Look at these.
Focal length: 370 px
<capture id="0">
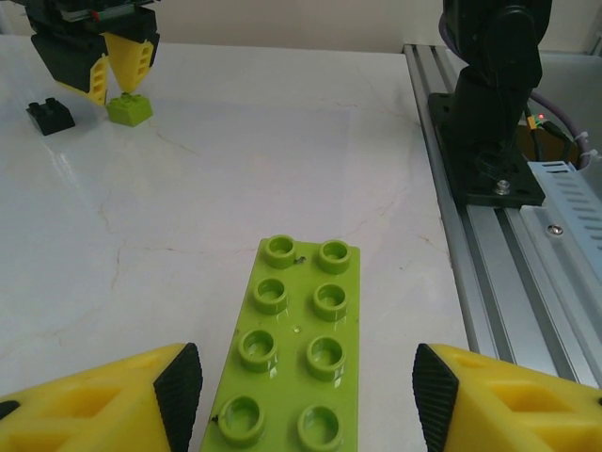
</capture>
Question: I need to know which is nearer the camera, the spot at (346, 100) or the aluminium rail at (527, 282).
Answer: the aluminium rail at (527, 282)

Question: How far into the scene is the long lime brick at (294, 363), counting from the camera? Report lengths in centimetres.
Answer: 8.7 cm

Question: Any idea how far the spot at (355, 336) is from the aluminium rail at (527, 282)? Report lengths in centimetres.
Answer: 20.0 cm

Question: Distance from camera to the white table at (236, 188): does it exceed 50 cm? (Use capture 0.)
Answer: no

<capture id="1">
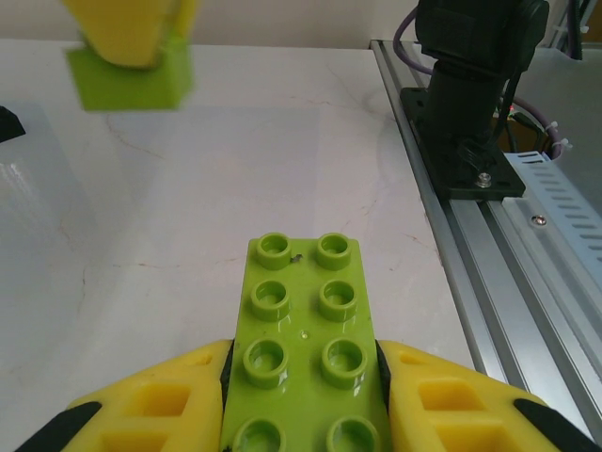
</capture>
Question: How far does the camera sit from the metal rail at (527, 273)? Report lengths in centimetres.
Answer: 23.9 cm

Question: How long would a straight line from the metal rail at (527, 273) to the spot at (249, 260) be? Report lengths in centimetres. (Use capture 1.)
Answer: 21.4 cm

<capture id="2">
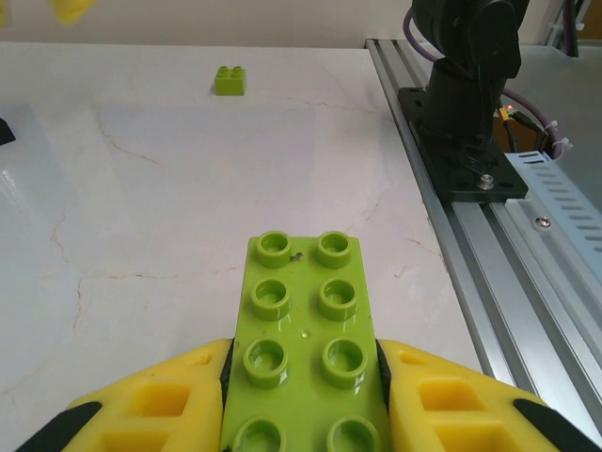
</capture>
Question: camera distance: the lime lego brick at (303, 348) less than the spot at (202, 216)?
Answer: yes

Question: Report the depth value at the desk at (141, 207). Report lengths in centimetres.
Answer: 27.7 cm

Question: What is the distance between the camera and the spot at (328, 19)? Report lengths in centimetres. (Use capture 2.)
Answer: 57.3 cm

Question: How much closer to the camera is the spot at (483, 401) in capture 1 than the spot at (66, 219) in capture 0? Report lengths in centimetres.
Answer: 21.9 cm

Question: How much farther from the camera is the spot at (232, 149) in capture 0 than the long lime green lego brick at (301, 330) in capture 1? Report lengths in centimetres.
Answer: 27.3 cm

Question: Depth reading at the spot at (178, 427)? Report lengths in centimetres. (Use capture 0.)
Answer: 8.0 cm

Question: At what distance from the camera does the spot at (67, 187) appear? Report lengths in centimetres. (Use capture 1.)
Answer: 29.3 cm

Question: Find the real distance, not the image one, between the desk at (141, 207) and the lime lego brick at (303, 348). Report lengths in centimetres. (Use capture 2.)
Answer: 23.5 cm

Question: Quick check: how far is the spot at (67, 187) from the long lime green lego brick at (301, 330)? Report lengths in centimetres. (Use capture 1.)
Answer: 28.7 cm

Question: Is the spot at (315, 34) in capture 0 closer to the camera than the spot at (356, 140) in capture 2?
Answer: no

